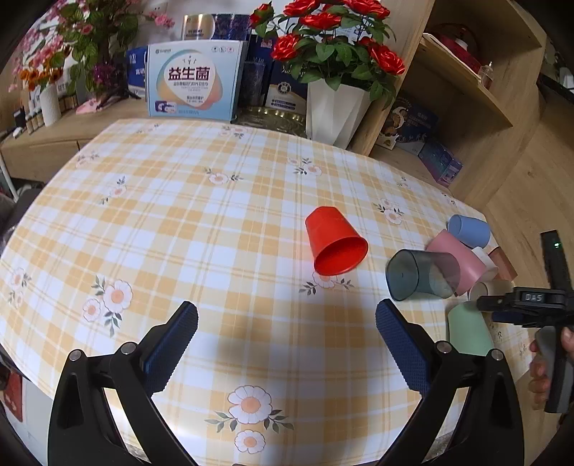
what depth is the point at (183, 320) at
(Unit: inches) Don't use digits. four inches
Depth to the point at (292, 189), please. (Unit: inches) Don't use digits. fourteen inches
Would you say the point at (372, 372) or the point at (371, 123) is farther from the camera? the point at (371, 123)
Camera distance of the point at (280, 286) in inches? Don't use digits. nine inches
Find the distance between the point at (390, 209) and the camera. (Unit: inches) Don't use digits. fifteen inches
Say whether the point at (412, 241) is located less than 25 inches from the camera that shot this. yes
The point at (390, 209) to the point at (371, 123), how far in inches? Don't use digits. nine inches
